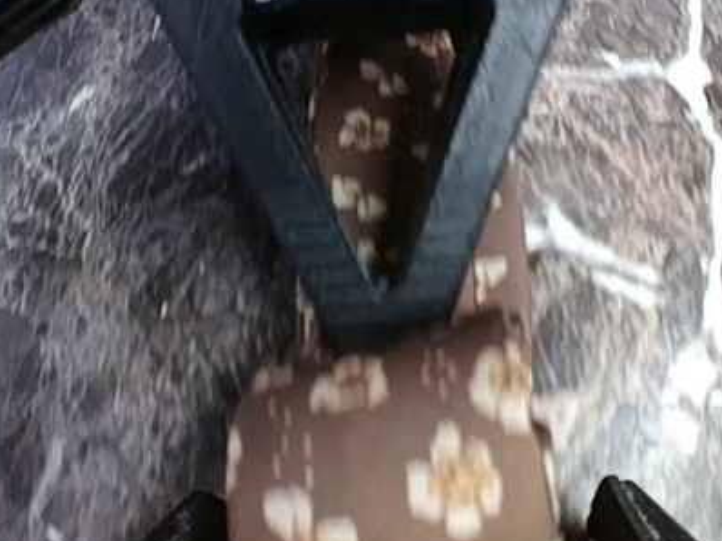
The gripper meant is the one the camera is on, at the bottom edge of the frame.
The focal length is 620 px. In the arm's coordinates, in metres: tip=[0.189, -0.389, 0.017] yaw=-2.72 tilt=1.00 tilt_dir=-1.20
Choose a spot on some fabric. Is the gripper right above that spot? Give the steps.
Fabric: pixel (392, 487)
Going straight down, the gripper lands at: (414, 521)
Gap right in the image ≈ -0.005 m
Gap up in the image ≈ 0.002 m
Image right, in the arm's axes = (cos(yaw), sin(yaw)) = (cos(-2.72), sin(-2.72)) = (-0.912, -0.409)
Image up, in the arm's axes = (-sin(yaw), cos(yaw)) = (0.409, -0.912)
Move = gap right · image right + gap up · image up = -0.005 · (-0.912, -0.409) + 0.002 · (0.409, -0.912) = (0.005, 0.000) m
Target = tip + move = (0.189, -0.389) + (0.005, 0.000) = (0.194, -0.389) m
Distance to move = √(0.005² + 0.000²) = 0.005 m
Lined up (within 0.02 m)? 0.005 < 0.02, so yes
